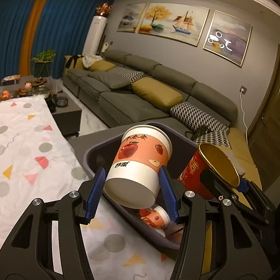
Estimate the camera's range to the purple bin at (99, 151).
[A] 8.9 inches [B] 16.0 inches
A
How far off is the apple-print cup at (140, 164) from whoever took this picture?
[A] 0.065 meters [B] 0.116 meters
B
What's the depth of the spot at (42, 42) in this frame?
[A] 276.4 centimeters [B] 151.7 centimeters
B
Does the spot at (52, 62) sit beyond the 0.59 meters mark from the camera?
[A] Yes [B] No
A
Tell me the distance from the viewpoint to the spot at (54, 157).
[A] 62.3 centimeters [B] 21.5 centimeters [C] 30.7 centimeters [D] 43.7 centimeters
B
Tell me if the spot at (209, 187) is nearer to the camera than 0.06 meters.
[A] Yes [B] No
B
